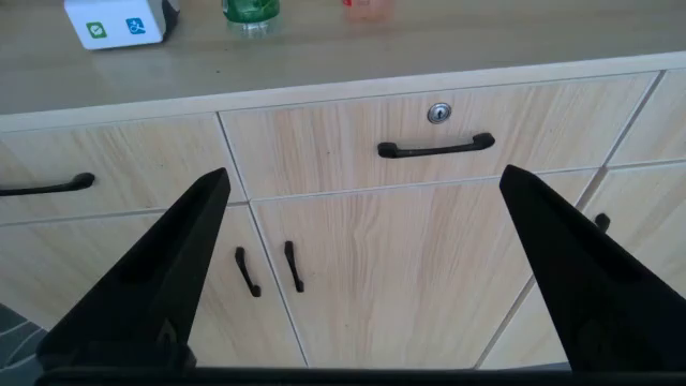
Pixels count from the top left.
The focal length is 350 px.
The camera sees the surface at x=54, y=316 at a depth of 44 cm.
